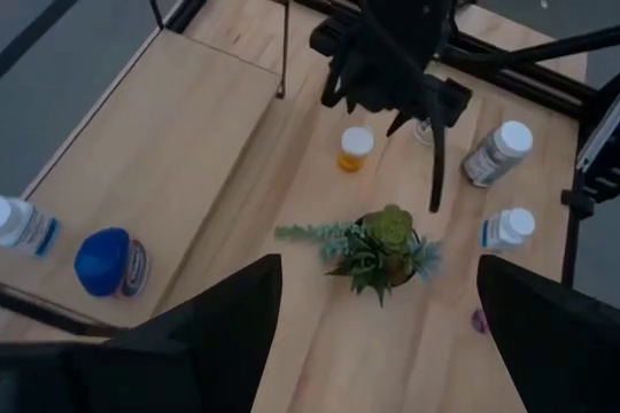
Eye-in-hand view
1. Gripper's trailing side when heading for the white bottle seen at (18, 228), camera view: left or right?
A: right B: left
A
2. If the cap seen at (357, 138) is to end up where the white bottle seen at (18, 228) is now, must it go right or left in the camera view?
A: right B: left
B
